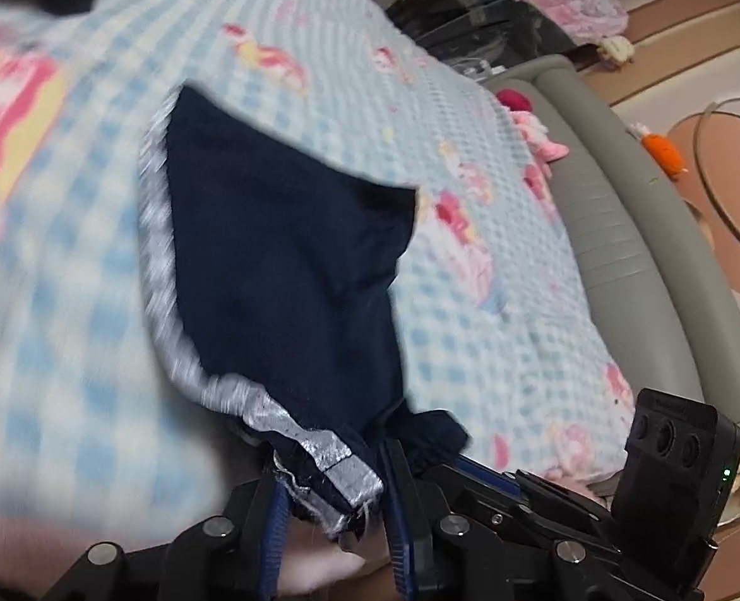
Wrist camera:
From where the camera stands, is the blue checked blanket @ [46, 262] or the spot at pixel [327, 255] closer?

The blue checked blanket @ [46, 262], I think.

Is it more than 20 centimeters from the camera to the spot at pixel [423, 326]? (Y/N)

Y

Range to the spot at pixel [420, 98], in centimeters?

I'd say 80.2 centimeters.

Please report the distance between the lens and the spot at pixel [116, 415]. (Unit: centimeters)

Looks like 11.3 centimeters.

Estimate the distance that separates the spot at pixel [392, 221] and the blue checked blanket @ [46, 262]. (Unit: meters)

0.253 meters or so.

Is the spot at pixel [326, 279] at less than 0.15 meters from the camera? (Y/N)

N

